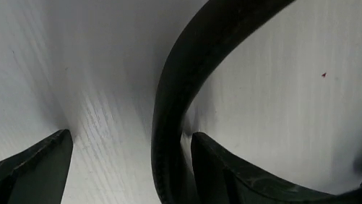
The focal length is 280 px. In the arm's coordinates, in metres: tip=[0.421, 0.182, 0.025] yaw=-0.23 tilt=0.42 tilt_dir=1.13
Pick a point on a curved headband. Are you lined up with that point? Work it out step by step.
Curved headband: at (204, 52)
Going straight down, the gripper lands at: (130, 132)
Offset right in the picture ≈ 0.021 m
Offset up in the picture ≈ 0.057 m
Picture right, in the arm's axes = (cos(yaw), sin(yaw)) = (cos(-0.23), sin(-0.23)) = (0.974, -0.228)
Picture up, in the arm's axes = (-sin(yaw), cos(yaw)) = (0.228, 0.974)
Move = offset right × picture right + offset up × picture up = 0.021 × (0.974, -0.228) + 0.057 × (0.228, 0.974) = (0.033, 0.051) m
Target = tip + move = (0.421, 0.182) + (0.033, 0.051) = (0.454, 0.233) m
Length of the move = √(0.033² + 0.051²) = 0.061 m
Lined up (within 0.02 m)? 0.061 ≥ 0.02, so no
